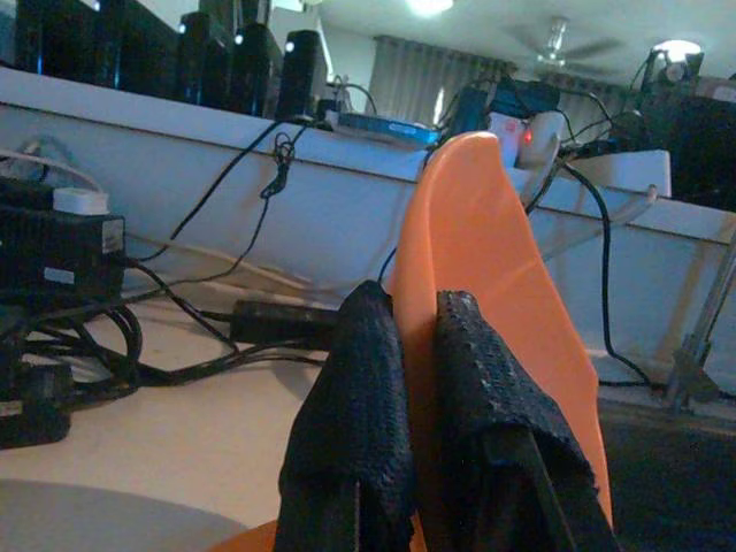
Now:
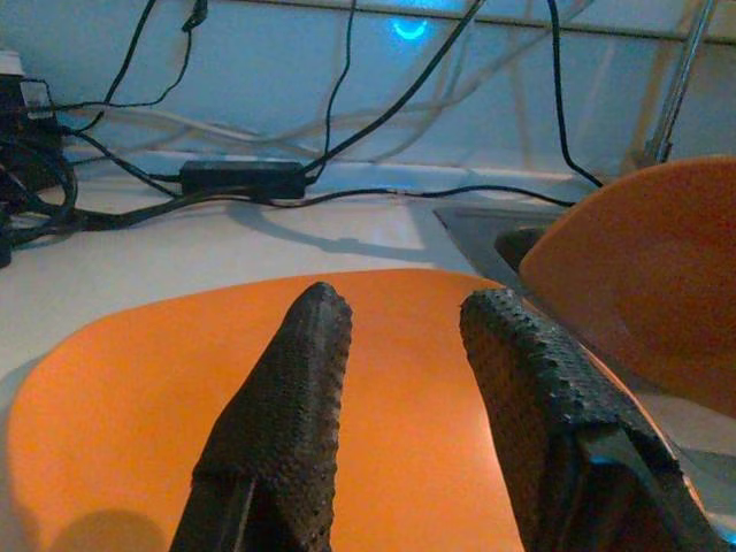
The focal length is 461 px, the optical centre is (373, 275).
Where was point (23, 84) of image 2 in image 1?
[105, 223]
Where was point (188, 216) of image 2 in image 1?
[236, 371]
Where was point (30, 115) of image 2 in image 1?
[104, 250]
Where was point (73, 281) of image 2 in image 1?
[128, 468]
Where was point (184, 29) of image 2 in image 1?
[263, 195]
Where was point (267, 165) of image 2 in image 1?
[314, 314]
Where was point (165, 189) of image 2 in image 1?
[214, 329]
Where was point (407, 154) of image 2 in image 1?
hidden
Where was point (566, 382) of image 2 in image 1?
on the gripper
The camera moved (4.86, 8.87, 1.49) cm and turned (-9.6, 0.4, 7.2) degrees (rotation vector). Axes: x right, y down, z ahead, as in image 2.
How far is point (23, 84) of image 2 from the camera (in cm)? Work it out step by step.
Match in image 1: (105, 223)
Lens distortion: small
Without the rotation = (105, 223) rotated by (9.6, -0.4, -7.2) degrees = (84, 178)
Parallax in y = 178 - 84 = 94 px
Pixels from centre = 178 - 275 = -97 px
Depth = (focal length · move down - pixels from centre · move ahead) / parallax = (461 · 8.87 - (-97) · 1.49) / 94 = (4089.07 - (-144.53)) / 94 = 4233.6 / 94 = 45.0 cm
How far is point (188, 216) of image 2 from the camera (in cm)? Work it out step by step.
Match in image 1: (236, 371)
Lens distortion: small
Without the rotation = (236, 371) rotated by (9.6, -0.4, -7.2) degrees = (244, 309)
Parallax in y = 309 - 216 = 93 px
Pixels from centre = 309 - 275 = 34 px
Depth = (focal length · move down - pixels from centre · move ahead) / parallax = (461 · 8.87 - 34 · 1.49) / 93 = (4089.07 - 50.66) / 93 = 4038.41 / 93 = 43.4 cm
